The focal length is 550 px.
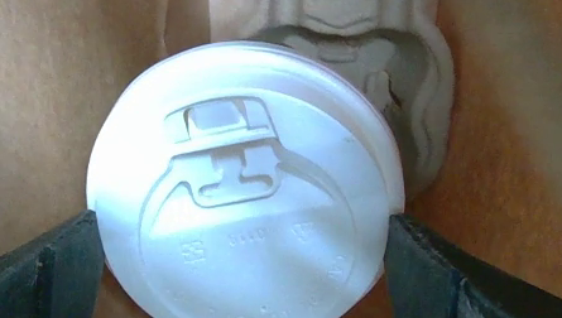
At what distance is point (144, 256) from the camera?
0.14 meters

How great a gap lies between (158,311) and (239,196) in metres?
0.04

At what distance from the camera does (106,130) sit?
0.422 feet

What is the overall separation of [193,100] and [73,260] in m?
0.04

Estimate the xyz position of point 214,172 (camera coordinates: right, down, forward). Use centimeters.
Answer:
(-1.6, 0.3, 13.2)

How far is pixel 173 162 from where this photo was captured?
13.1cm

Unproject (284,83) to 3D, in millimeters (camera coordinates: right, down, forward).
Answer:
(1, -18, 129)

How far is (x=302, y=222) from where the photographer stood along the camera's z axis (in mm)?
137

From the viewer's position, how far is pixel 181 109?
0.13 m

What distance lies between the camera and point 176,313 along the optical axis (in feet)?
0.48

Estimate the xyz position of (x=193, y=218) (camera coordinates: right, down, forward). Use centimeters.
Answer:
(-2.2, 1.5, 13.6)

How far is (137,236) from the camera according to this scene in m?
0.14

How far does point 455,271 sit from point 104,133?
0.08 metres

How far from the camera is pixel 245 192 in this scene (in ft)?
0.44

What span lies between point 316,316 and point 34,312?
7.5cm

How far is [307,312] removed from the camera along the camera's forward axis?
0.15 meters

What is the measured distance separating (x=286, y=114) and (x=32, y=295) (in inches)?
2.60
